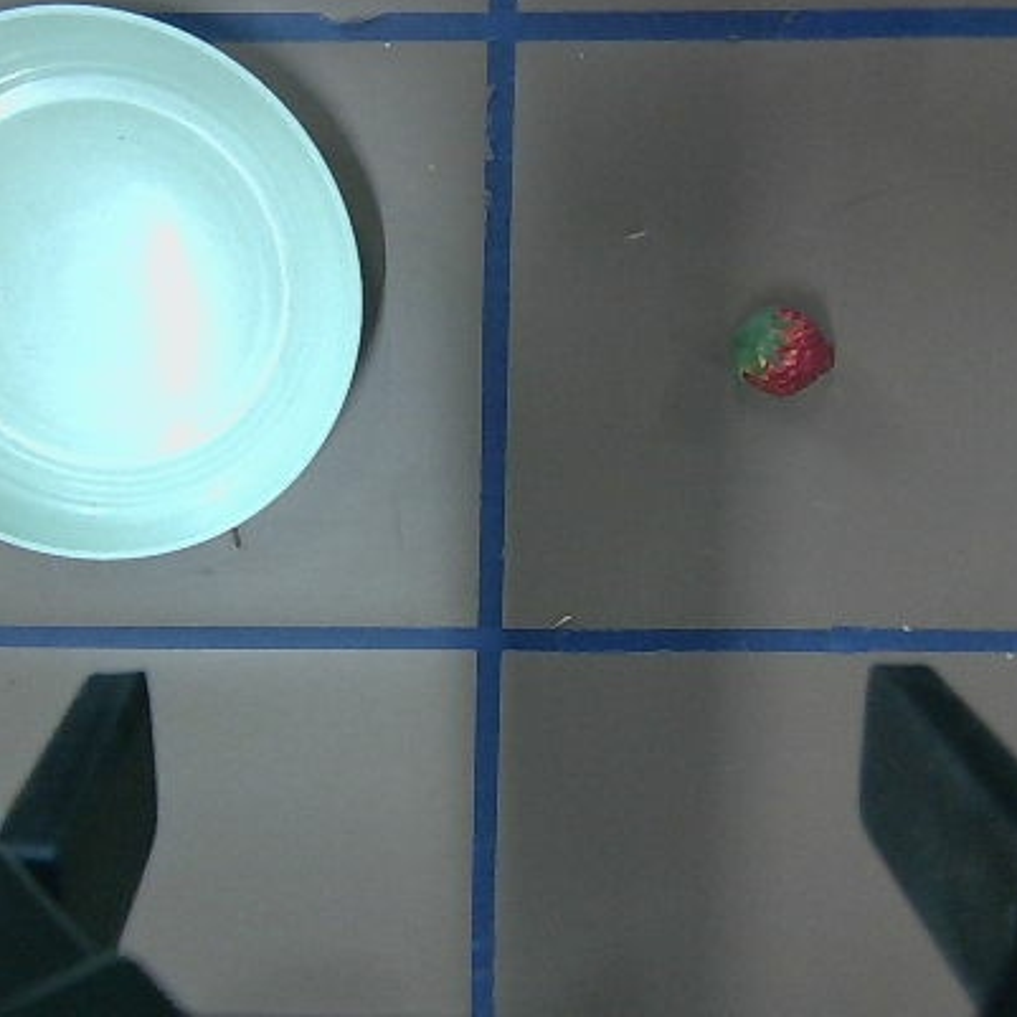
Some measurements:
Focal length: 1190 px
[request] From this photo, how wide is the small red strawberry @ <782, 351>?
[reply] The small red strawberry @ <782, 351>: about 1.2 inches.
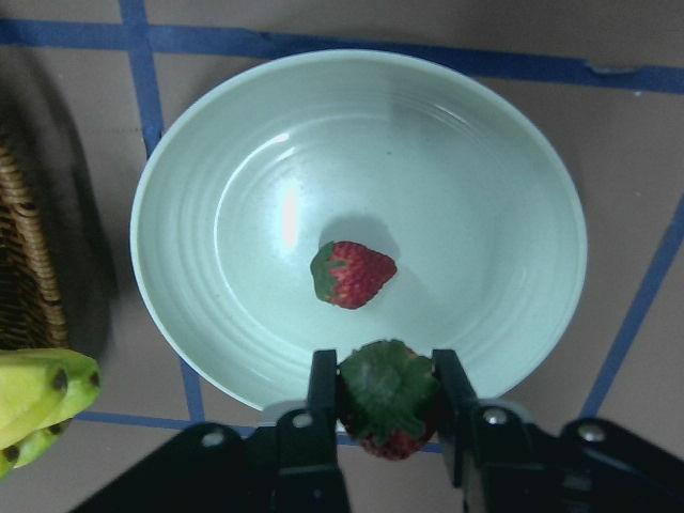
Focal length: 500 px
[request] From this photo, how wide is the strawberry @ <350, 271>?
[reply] The strawberry @ <350, 271>: about 1.3 inches.
